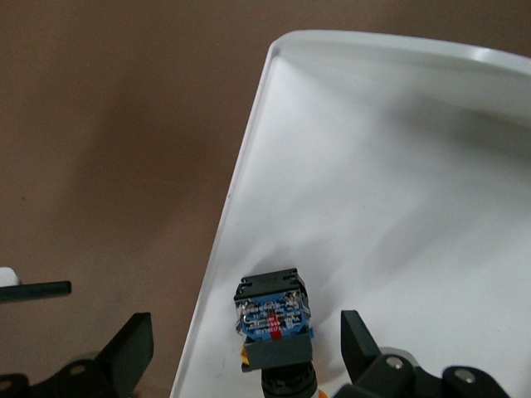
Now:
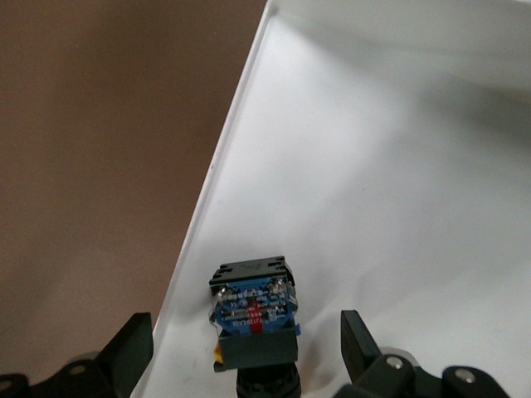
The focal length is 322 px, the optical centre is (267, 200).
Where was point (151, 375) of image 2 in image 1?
[187, 374]
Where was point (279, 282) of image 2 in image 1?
[293, 295]
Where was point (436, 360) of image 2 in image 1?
[435, 352]
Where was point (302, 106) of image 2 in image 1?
[306, 136]
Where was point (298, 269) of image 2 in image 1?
[309, 280]
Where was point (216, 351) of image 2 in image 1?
[242, 354]
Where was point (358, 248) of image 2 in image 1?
[362, 258]
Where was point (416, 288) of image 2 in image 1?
[415, 290]
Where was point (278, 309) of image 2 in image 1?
[294, 318]
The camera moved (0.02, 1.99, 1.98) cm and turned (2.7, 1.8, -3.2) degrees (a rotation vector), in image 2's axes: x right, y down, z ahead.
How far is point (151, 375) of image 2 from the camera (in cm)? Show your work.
In image 1: (187, 374)
Lens distortion: small
With the camera's turn undone = (187, 374) rotated by (-2.7, -1.8, 3.2) degrees = (163, 391)
Parallax in y = 391 - 375 = 16 px
Pixels from centre = 391 - 200 = 191 px
Depth = (focal length × move down - pixels from centre × move ahead) / parallax = (322 × 1.99 - 191 × 1.98) / 16 = (640.78 - 378.18) / 16 = 262.6 / 16 = 16.4 cm
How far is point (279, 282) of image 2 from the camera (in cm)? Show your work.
In image 1: (293, 295)
Lens distortion: small
With the camera's turn undone = (293, 295) rotated by (-2.7, -1.8, 3.2) degrees = (277, 313)
Parallax in y = 313 - 282 = 31 px
Pixels from centre = 313 - 200 = 113 px
Depth = (focal length × move down - pixels from centre × move ahead) / parallax = (322 × 1.99 - 113 × 1.98) / 31 = (640.78 - 223.74) / 31 = 417.04 / 31 = 13.5 cm
